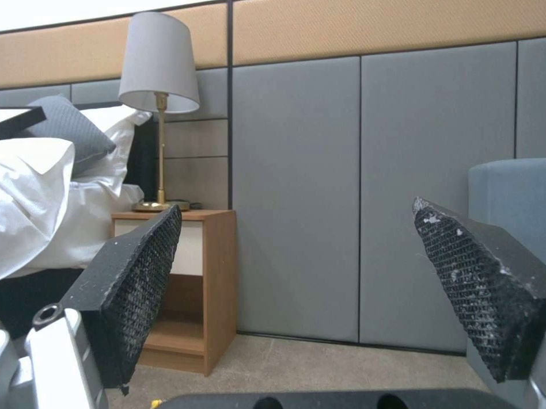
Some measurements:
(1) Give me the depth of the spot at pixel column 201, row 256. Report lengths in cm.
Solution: 97.3 cm, roughly.
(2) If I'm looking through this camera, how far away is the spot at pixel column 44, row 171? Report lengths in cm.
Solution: Close to 75.4 cm.
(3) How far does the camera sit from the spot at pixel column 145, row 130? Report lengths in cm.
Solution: It's about 128.5 cm away.
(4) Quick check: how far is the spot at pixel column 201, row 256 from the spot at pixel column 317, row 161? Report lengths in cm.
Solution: It's about 54.5 cm.
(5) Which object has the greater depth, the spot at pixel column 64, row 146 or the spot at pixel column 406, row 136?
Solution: My answer is the spot at pixel column 406, row 136.
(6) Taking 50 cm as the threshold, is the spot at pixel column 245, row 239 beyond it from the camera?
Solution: yes
